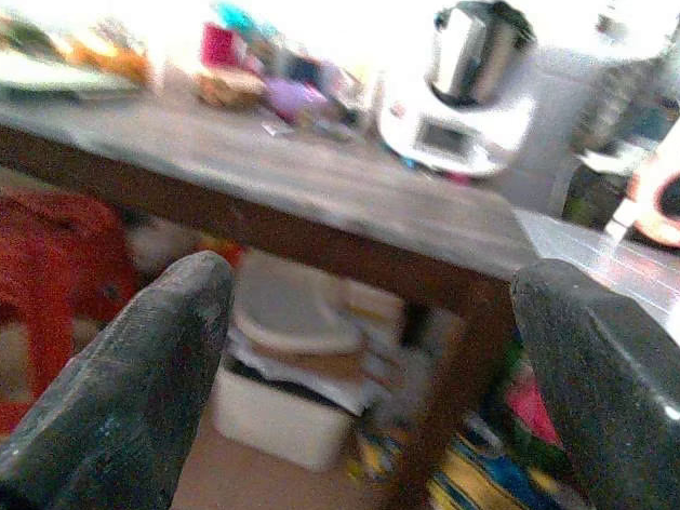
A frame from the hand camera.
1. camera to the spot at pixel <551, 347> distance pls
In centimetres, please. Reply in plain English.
Relative to the camera, the spot at pixel <551, 347> sits at a depth of 8.5 centimetres.
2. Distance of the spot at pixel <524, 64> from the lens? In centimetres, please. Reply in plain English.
Seen from the camera, the spot at pixel <524, 64> lies at a depth of 86.9 centimetres.
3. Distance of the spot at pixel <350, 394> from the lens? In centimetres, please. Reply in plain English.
In camera coordinates, the spot at pixel <350, 394> has a depth of 87.8 centimetres.
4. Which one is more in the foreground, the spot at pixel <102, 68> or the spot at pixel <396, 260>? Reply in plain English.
From the camera's viewpoint, the closer of the spot at pixel <102, 68> and the spot at pixel <396, 260> is the spot at pixel <396, 260>.
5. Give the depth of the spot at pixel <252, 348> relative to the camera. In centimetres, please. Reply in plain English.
The distance from the camera to the spot at pixel <252, 348> comes out to 90.6 centimetres.
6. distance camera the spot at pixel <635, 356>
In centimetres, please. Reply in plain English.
The scene depth at the spot at pixel <635, 356> is 6.4 centimetres.
